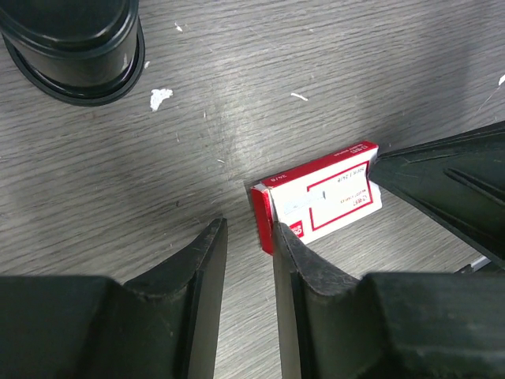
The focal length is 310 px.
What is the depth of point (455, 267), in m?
0.255
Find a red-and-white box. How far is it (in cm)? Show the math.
Pixel: (319, 197)
Edges: (257, 222), (368, 179)
Apparent size = sqrt((368 - 257)**2 + (222 - 179)**2) = 119 px
True size ~ 6.6 cm
Depth = focal length * true size / apparent size = 310 * 6.6 / 119 = 17.2 cm
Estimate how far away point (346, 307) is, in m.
0.044
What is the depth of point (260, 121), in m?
0.144
